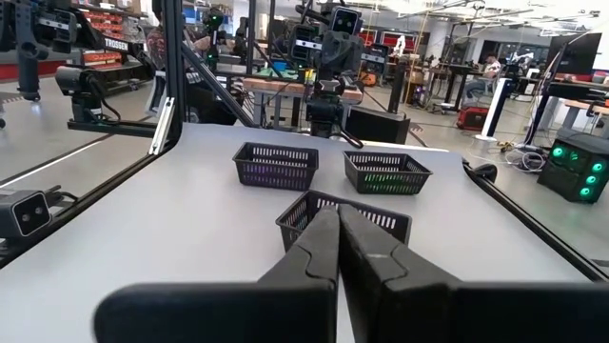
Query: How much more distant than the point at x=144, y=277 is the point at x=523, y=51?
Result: 130.3 inches more distance.
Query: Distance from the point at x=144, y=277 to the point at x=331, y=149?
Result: approx 21.1 inches
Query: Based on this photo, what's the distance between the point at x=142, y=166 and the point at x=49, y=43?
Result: Roughly 13.0 inches in a straight line.
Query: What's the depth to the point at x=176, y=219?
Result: Its depth is about 17.4 inches.
